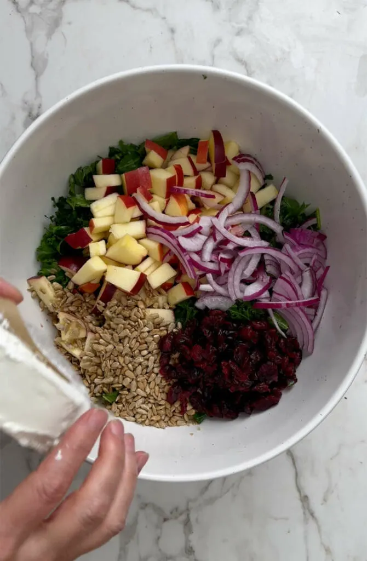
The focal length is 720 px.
Operator: Report the depth value at the spot at (235, 154). Report lengths in m. No need to be exact. Answer in a sentence.
Robot: The camera is separated from the spot at (235, 154) by 0.58 m.
Operator: Measure how far the spot at (97, 120) and the apple chunk @ (125, 279) are from each other. Report lengths in m. No need to be exact. Answer in a sentence.
Robot: Measured in 3D, the distance from the spot at (97, 120) to the apple chunk @ (125, 279) is 0.12 m.
Operator: Compute the depth of the sliced red onion @ (286, 304) in camera coordinates. Report lengths in m. No need to be exact. Answer in a sentence.
Robot: The camera is separated from the sliced red onion @ (286, 304) by 0.56 m.
Operator: does the diced apple @ (217, 154) sit further than 0.4 m away from the lens
Robot: Yes.
Operator: So is the apple chunk @ (125, 279) further from the camera than 1 m, would you say?
Robot: No.
